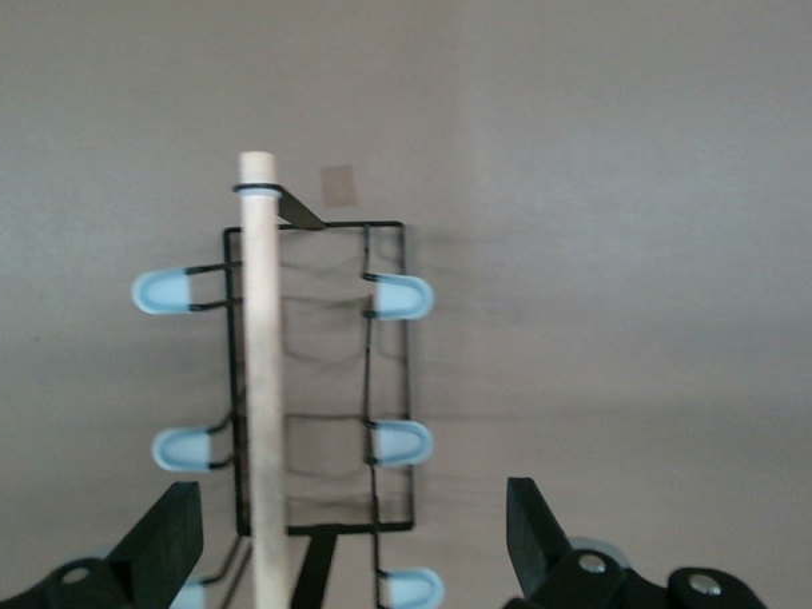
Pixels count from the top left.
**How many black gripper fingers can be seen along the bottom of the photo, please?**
There are two black gripper fingers in view.

**Tell me whether the wooden rod seen at 262,369 sits left of the fingers.**
yes

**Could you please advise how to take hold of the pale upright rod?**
Grip it gently around its shaft.

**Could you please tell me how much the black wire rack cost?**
I'm sorry, but I can't tell its price from the photo.

**Can you tell how far the wooden rod seen at 262,369 is from the camera, in inches?**
8.2 inches

